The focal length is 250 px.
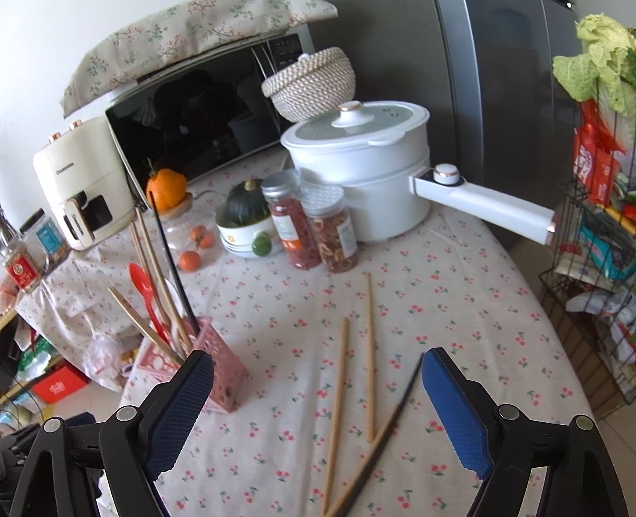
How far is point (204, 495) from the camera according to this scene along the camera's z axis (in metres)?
0.228

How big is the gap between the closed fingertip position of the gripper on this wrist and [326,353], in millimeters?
226

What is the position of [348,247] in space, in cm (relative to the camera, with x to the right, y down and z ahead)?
(4.1, -2.9, 41.6)

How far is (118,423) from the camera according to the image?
0.200ft

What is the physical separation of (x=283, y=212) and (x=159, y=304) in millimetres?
208

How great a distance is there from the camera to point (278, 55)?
516 millimetres

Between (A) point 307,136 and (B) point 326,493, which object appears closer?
(B) point 326,493

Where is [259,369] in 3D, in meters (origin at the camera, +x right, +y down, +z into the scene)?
(-0.075, 0.128, 0.349)

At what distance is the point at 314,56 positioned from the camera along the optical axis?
1.300 ft

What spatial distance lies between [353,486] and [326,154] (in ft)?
1.265

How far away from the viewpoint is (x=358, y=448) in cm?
24.8

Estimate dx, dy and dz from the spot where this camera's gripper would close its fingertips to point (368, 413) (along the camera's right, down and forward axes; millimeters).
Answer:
(48, 110, 141)

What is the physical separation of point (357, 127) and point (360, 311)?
0.260 meters

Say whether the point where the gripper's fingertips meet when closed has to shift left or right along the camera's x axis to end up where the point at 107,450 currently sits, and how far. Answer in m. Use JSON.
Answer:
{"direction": "left", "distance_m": 0.056}

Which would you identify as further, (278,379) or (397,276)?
(397,276)

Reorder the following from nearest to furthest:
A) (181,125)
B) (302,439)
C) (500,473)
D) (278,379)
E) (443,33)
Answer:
1. (500,473)
2. (302,439)
3. (278,379)
4. (443,33)
5. (181,125)

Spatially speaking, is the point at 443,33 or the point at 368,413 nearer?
the point at 368,413

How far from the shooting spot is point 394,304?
0.374 m

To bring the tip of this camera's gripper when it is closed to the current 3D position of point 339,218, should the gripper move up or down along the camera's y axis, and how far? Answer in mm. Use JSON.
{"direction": "up", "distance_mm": 101}

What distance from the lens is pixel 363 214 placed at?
1.379 ft

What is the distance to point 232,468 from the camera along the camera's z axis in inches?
9.95

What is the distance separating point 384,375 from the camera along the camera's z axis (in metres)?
0.304

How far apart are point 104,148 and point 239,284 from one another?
0.495 m

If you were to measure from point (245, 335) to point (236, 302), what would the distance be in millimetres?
72

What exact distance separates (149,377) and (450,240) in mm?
512

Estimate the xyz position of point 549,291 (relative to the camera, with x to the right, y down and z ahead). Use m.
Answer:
(0.421, 0.043, 0.419)

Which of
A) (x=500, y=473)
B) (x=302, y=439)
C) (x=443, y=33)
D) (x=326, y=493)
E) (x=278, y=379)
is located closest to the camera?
(x=500, y=473)
